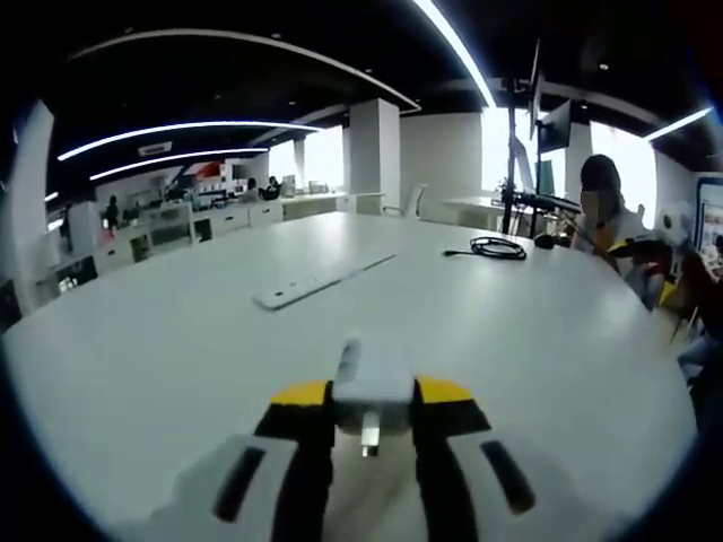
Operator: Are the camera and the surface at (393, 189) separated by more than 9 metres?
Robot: No.
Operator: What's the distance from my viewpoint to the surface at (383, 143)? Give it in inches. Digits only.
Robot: 159.1
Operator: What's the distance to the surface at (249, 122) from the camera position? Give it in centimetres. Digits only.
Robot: 403.8
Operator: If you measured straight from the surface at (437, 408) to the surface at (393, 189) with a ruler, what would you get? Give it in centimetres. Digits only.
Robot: 486.4
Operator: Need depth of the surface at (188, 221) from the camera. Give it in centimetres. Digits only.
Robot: 150.1
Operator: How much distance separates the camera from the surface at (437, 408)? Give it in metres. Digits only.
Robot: 0.078
